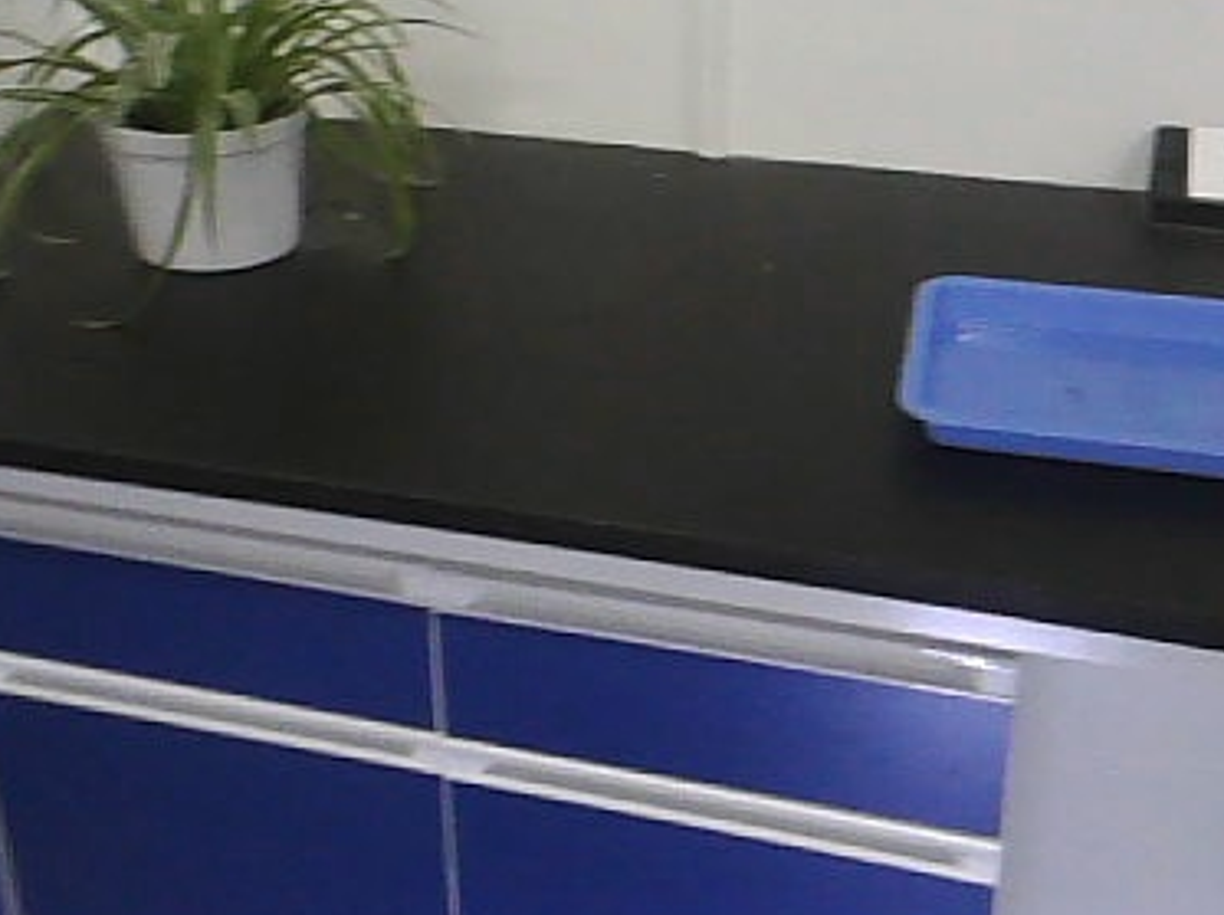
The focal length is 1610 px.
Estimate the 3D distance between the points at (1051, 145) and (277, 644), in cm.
88.5
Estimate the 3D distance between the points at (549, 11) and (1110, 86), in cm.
55.1
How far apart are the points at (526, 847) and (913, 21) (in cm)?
85.0
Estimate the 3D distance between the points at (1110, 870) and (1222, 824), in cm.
11.0
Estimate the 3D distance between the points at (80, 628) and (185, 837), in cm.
18.4
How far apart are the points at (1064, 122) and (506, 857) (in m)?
0.87
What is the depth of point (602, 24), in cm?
160.3
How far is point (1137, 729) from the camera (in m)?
1.39
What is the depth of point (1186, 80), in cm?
151.1
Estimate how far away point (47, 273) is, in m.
1.32
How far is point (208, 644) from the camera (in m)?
1.11
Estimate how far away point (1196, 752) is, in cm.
138.8
